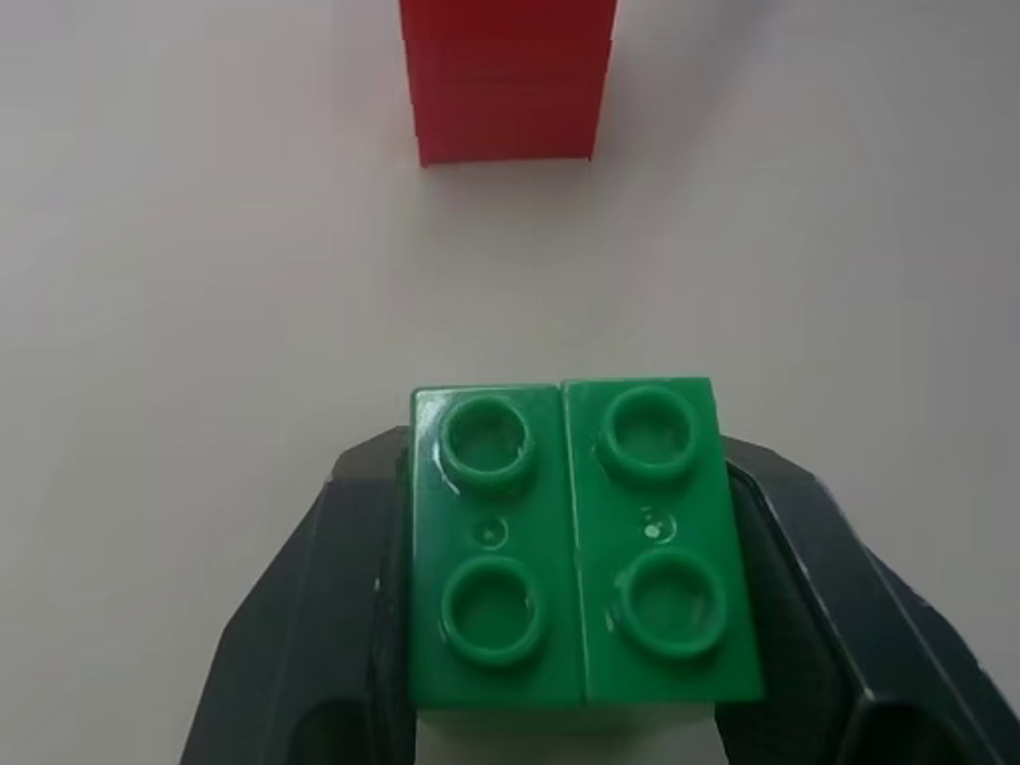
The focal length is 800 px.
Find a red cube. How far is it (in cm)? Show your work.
Position in the image: (506, 35)
Edge pixels: (404, 39), (611, 39)
Size in the image = 611 - 404 = 207 px
True size ≈ 3.2 cm
Depth = focal length · true size / size in the image = 800 · 3.2 / 207 = 12.4 cm
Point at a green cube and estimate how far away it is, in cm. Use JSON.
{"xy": [579, 539], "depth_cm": 7.6}
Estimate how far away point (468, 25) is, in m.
0.120
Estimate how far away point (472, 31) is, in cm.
12.1
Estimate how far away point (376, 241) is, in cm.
13.7
